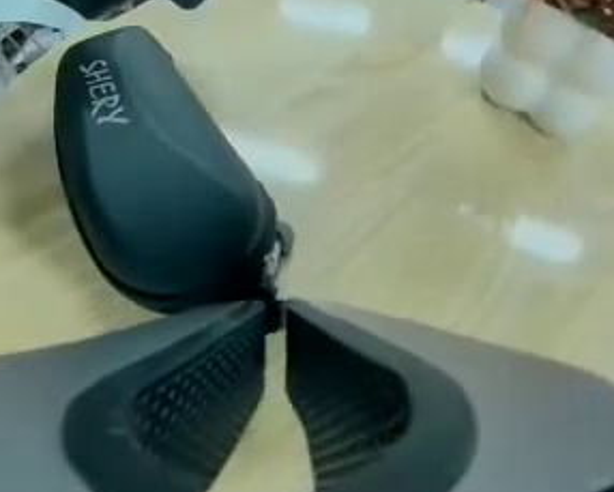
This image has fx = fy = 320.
Query: How far does the camera sit from the surface at (286, 11)?
A. 24 cm
B. 14 cm
Result: A.
Query: How far are the surface at (136, 164) and the surface at (546, 288) from each other?
A. 9 cm
B. 19 cm
C. 4 cm
Result: B.
Query: What's nearer the camera in this picture, the surface at (22, 256) or the surface at (136, 164)?
A. the surface at (22, 256)
B. the surface at (136, 164)
Result: B.
Query: Who is nearer to the camera, the surface at (466, 82) or the surface at (357, 250)?
A. the surface at (466, 82)
B. the surface at (357, 250)
Result: B.
Query: Give the depth of the surface at (544, 263) relative to the camera.
A. 6 cm
B. 10 cm
C. 24 cm
D. 15 cm
Result: D.
Query: Looking at this photo, what's the depth of the surface at (546, 288)?
A. 15 cm
B. 77 cm
C. 26 cm
D. 45 cm
Result: A.
Query: Let me check the distance from the surface at (22, 256) to the surface at (357, 250).
A. 16 cm
B. 29 cm
C. 9 cm
Result: A.
Query: If you measured straight from the surface at (544, 263) to the surface at (466, 82) with a ruler, what would you get?
A. 7 cm
B. 61 cm
C. 14 cm
D. 29 cm
Result: C.
